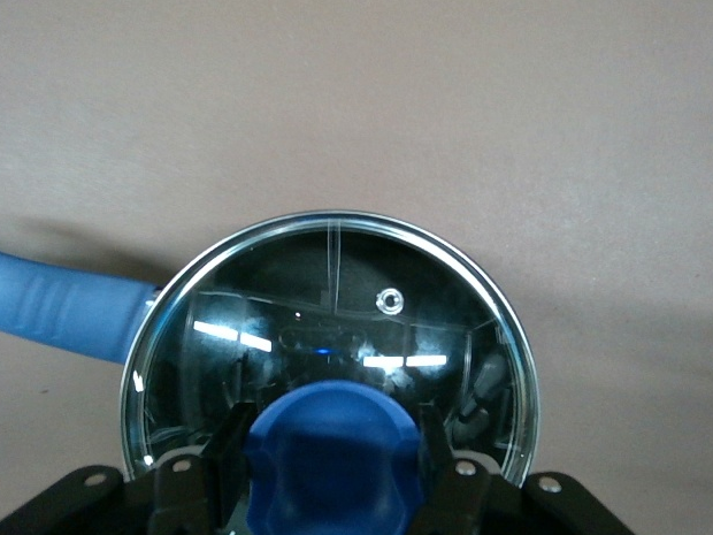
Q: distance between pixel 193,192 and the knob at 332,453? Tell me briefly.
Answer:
Around 18.3 cm.
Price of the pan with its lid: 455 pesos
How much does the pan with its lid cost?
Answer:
455 pesos
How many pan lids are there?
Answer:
One lid
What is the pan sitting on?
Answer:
The pan is sitting on a plain beige-grey surface.
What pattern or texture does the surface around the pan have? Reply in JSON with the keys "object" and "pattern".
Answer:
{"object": "surface", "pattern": "plain"}
